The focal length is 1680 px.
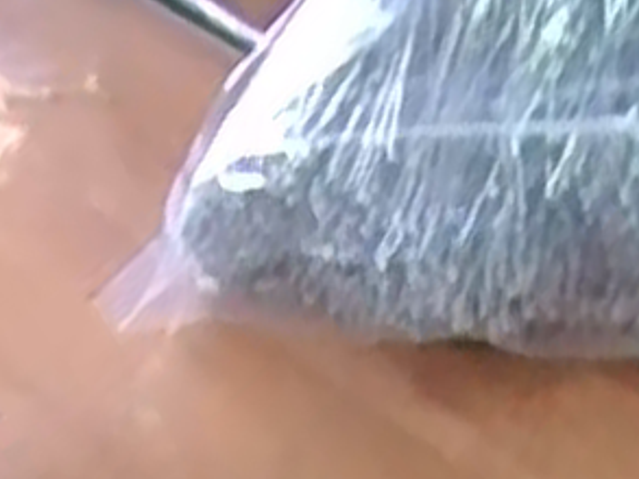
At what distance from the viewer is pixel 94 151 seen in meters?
0.581

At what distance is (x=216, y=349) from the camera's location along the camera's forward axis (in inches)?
18.24

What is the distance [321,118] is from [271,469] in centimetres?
10.5

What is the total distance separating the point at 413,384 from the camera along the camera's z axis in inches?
18.19

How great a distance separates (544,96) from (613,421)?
9.5 centimetres

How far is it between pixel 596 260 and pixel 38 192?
210mm

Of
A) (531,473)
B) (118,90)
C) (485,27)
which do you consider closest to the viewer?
(531,473)

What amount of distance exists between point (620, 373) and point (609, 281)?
0.033m

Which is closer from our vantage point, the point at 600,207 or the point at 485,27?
the point at 600,207

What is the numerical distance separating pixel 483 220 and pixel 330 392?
0.062 m

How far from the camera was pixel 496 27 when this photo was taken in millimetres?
517

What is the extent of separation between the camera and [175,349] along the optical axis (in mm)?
463

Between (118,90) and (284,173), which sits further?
(118,90)

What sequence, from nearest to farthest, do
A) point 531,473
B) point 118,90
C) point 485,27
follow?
1. point 531,473
2. point 485,27
3. point 118,90

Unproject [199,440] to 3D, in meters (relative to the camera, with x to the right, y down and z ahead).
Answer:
(-0.031, 0.051, 0.430)

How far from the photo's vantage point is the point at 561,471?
1.443 feet

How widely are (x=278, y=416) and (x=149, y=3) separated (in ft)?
0.735

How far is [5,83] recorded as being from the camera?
58.2 centimetres

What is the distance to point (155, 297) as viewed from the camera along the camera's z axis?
460 millimetres

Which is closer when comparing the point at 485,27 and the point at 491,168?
the point at 491,168

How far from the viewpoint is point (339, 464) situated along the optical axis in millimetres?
429

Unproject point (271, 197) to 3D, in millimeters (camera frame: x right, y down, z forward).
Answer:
(-13, -12, 464)

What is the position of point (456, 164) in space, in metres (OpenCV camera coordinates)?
(0.038, -0.021, 0.464)
